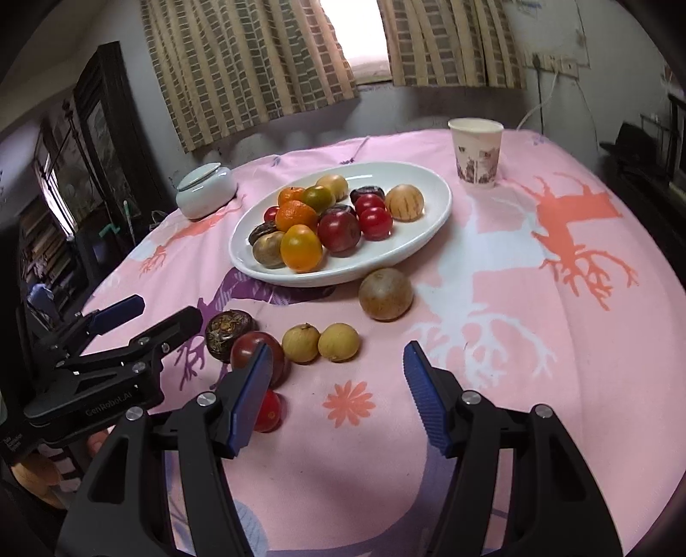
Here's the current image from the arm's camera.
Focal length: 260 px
- Check whether the width of the larger brown round fruit is under 0.8 in.
A. Yes
B. No
- B
- Quick one: depth of the paper cup?
A. 6.2 in
B. 10.0 in
C. 3.9 in
- B
- At what distance from the camera does the small red tomato appear?
A. 5.5 in
B. 21.3 in
C. 10.8 in
- A
- Depth to the larger brown round fruit, please.
A. 7.2 in
B. 4.2 in
- A
- Distance between the larger brown round fruit @ (386,294) and the small red tomato @ (268,411) please
A. 0.4 in
B. 2.0 in
C. 0.9 in
D. 4.3 in
- D
